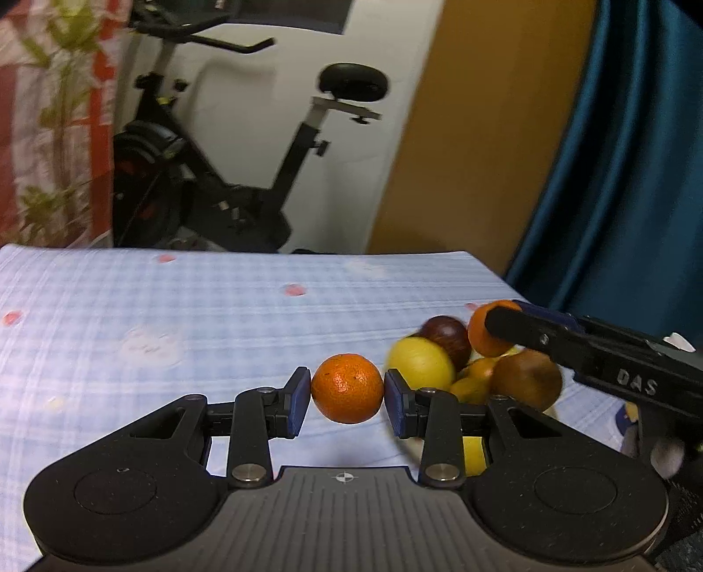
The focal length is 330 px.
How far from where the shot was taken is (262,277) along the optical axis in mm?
403

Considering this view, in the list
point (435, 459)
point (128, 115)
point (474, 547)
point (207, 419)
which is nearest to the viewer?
point (474, 547)

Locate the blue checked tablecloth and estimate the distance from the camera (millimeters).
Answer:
[220, 317], 322 millimeters

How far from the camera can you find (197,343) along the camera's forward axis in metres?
0.28

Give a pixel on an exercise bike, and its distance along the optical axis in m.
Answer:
(211,185), 0.761 m

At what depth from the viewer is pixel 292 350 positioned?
1.024 feet

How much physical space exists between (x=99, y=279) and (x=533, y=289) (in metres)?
0.80

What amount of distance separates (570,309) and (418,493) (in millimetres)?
655

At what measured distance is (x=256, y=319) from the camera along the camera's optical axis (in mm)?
335

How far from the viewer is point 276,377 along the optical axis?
0.28m

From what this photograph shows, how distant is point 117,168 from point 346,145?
847mm

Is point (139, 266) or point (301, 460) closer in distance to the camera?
point (301, 460)

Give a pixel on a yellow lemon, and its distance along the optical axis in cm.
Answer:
(420, 363), 25.8 cm

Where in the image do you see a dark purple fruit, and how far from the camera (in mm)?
(446, 335), 293 mm

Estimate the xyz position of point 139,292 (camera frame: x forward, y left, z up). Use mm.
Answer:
(316, 230, 5)

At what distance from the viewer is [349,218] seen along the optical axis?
128.7 cm

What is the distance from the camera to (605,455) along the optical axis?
5.2 cm

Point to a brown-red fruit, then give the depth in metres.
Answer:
[525, 379], 0.222 metres

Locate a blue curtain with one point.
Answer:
(624, 176)

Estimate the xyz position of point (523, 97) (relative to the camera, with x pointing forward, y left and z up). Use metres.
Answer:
(0.470, -0.335, 0.378)

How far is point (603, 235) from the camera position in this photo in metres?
0.47

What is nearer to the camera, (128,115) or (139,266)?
(139,266)
